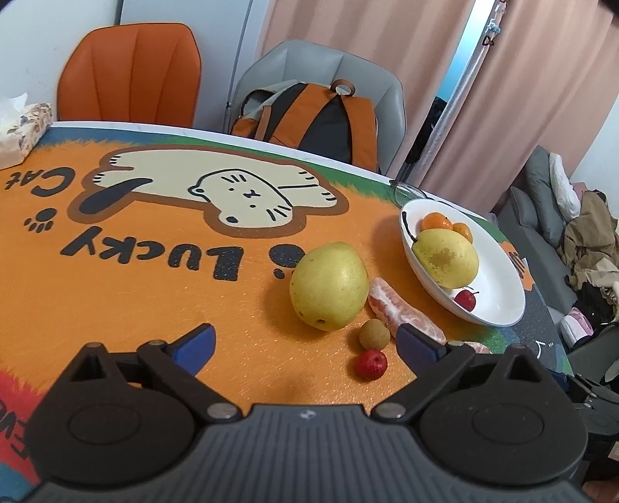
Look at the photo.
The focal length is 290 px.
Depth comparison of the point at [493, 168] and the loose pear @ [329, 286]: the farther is the point at [493, 168].
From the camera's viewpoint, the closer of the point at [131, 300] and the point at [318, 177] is the point at [131, 300].
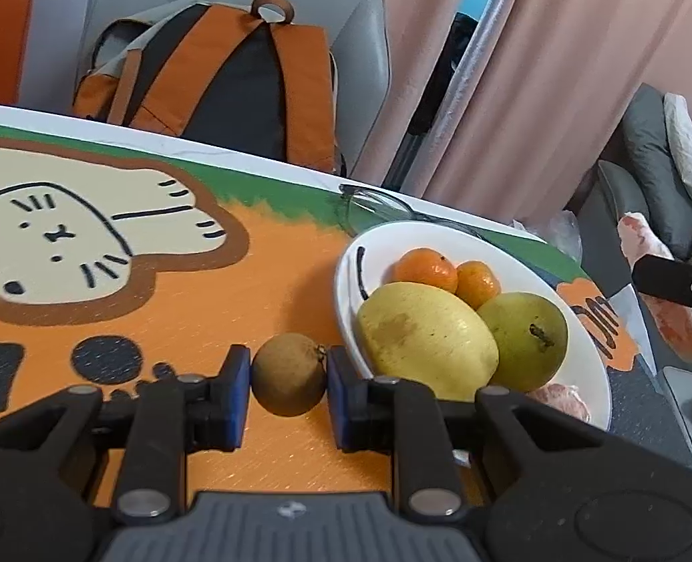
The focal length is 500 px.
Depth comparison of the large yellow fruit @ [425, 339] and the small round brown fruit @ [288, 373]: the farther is the large yellow fruit.
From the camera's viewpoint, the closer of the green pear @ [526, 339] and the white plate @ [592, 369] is the green pear.
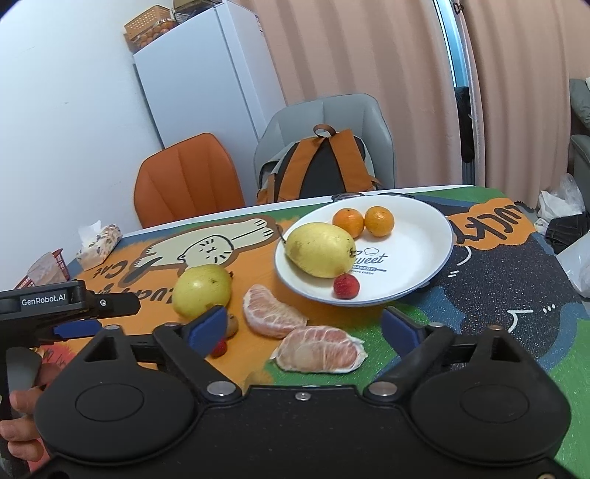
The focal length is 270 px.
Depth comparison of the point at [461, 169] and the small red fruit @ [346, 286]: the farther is the point at [461, 169].
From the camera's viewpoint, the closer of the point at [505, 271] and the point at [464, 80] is the point at [505, 271].
